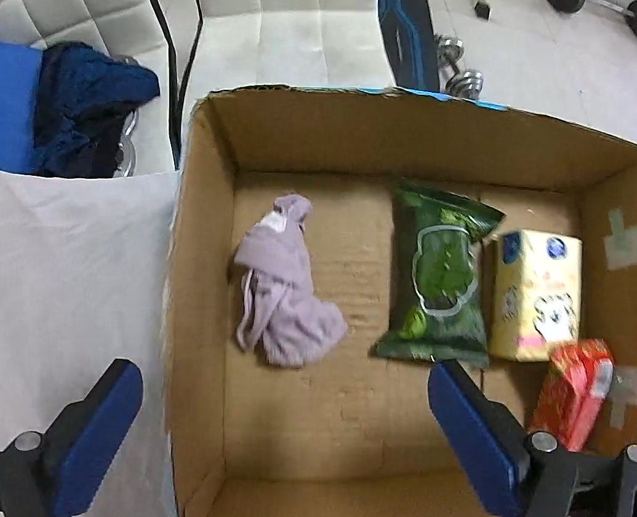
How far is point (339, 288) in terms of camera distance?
0.27 m

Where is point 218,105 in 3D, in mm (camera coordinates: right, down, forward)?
(-54, -84, 190)

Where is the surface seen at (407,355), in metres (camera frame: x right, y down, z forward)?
(0.062, 0.067, 0.253)

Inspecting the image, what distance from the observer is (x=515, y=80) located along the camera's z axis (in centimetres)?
120.6

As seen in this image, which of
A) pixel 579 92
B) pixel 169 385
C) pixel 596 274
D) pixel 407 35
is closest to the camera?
pixel 169 385

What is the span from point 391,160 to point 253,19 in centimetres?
65.0

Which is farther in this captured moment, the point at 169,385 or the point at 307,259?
the point at 307,259

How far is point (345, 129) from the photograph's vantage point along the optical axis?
0.725 ft

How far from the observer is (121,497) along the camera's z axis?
234 millimetres

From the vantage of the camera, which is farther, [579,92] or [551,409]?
[579,92]

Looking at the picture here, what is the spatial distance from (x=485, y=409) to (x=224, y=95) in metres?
0.18

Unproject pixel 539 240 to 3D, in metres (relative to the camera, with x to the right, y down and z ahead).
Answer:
(0.161, -0.013, 0.241)

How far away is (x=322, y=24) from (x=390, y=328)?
27.74 inches

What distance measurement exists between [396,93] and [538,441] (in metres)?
0.17

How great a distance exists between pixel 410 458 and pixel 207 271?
204 mm

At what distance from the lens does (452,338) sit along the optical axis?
245 millimetres

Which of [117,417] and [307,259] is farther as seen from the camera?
[307,259]

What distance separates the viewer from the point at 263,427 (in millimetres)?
253

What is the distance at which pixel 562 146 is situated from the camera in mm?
221

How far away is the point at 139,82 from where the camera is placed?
2.015 feet

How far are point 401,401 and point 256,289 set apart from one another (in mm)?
138

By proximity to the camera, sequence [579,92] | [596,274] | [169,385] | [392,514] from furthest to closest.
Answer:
1. [579,92]
2. [596,274]
3. [392,514]
4. [169,385]

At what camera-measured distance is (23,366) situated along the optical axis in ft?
0.81
